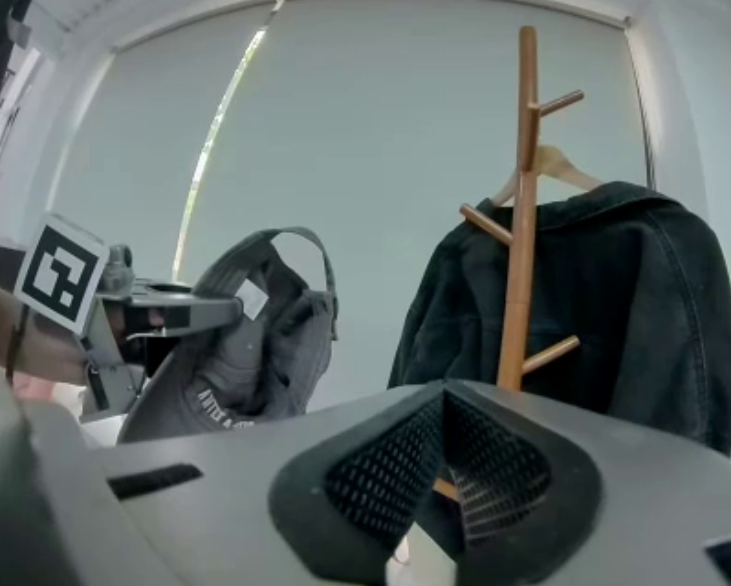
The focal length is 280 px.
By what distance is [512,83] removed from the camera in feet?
2.57

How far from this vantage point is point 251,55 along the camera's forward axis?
3.668 feet

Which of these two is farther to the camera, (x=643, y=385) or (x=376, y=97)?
(x=376, y=97)

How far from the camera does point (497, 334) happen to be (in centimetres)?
37.5

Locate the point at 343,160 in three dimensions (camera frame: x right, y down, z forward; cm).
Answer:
(-9.6, -47.5, 95.4)

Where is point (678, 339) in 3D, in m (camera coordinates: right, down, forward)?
(0.264, 0.054, 0.145)

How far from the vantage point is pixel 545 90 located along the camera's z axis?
2.454ft

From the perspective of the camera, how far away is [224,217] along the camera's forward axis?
108.7 cm

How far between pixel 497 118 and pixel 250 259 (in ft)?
3.24

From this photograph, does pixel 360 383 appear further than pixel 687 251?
Yes

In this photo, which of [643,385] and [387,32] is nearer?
[643,385]

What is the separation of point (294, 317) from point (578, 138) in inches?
43.58

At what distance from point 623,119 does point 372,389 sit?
4.668 feet

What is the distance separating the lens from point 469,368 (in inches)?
16.03

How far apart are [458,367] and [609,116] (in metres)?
1.16

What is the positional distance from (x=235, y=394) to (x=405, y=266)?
68.1cm

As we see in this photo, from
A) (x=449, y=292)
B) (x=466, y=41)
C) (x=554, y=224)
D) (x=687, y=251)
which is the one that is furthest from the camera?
(x=466, y=41)

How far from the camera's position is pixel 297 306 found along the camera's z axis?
30.4 centimetres

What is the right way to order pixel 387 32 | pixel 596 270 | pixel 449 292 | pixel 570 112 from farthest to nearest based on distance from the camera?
1. pixel 387 32
2. pixel 570 112
3. pixel 449 292
4. pixel 596 270

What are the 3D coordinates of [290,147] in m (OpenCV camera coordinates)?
(-0.316, -0.552, 1.016)

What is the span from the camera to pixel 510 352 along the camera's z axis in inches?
13.04

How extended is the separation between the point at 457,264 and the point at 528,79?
1.150ft

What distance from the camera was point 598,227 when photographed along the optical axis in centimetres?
24.1
